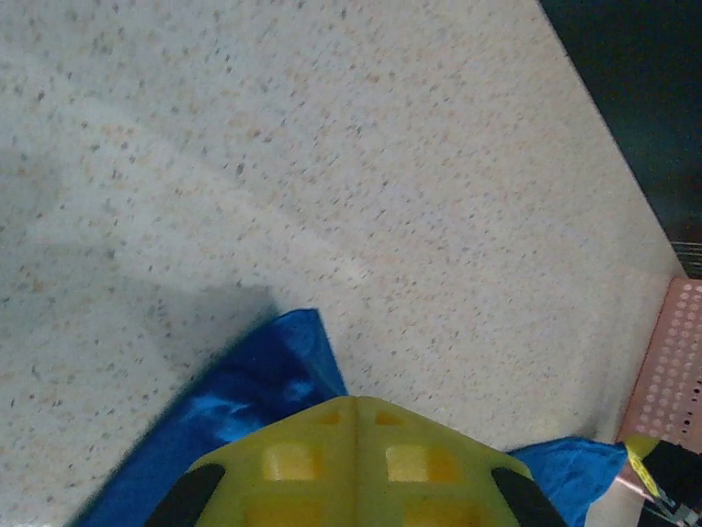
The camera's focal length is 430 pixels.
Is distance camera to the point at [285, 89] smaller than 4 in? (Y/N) N
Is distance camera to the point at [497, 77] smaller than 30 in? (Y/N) Y
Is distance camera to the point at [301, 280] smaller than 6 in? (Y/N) N
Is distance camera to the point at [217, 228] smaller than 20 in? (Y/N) Y
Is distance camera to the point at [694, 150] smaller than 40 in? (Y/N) Y
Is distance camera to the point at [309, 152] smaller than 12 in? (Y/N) Y
